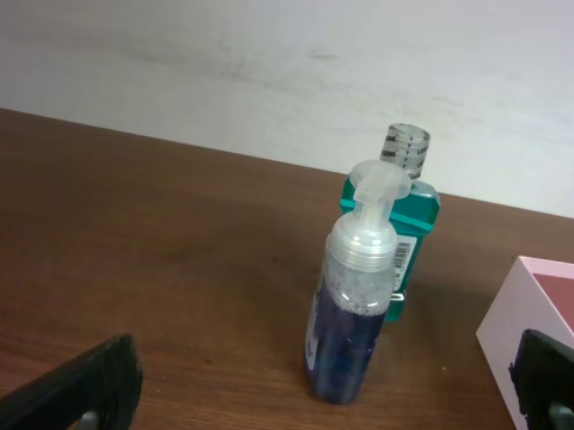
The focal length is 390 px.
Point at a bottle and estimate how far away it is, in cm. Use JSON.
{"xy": [352, 296], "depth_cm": 23.0}
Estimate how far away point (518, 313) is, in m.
0.307
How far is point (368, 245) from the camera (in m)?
0.232
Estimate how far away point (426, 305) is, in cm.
38.8
